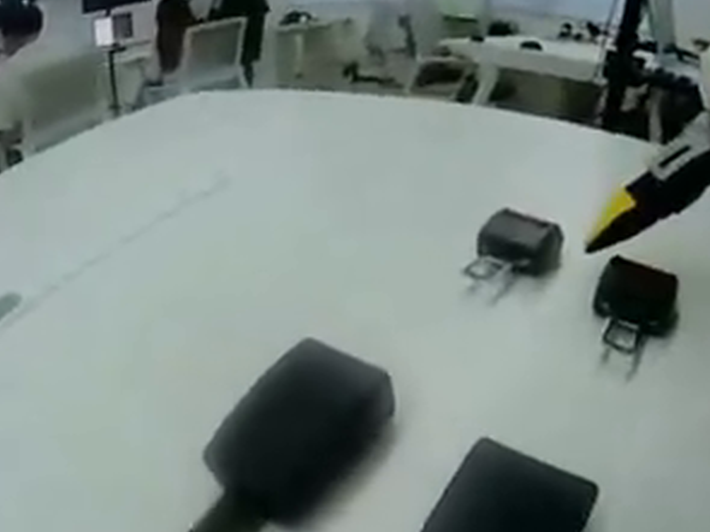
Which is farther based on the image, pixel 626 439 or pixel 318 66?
pixel 318 66

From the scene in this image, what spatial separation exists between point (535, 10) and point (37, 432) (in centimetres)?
476.0

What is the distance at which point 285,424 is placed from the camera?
0.621 ft

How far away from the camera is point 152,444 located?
219mm

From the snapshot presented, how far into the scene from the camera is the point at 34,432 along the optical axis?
0.23 metres

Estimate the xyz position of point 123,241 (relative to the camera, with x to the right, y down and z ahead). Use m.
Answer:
(-0.201, -0.028, 0.413)

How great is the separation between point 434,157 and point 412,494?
0.43 m

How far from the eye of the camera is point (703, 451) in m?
0.19

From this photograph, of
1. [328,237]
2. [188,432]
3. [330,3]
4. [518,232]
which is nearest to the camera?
[188,432]

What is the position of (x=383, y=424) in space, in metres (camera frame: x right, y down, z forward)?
(0.012, 0.069, 0.215)

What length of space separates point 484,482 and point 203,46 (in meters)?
3.37

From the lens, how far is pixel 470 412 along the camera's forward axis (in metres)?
0.23

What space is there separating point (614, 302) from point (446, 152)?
345mm

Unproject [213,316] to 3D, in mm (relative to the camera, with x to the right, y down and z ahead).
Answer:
(-88, 28, 306)

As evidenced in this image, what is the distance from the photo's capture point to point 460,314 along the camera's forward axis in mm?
293

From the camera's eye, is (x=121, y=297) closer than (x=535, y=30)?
Yes

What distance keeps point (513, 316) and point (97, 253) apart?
336 mm

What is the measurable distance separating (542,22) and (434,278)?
455.1 cm

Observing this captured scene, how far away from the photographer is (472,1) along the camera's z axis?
4167 millimetres

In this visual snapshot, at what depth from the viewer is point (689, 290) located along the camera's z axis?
12.20 inches

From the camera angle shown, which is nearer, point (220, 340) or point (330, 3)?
point (220, 340)

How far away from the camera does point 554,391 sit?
23.4 centimetres

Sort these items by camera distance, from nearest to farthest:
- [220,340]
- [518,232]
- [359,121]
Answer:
[220,340], [518,232], [359,121]
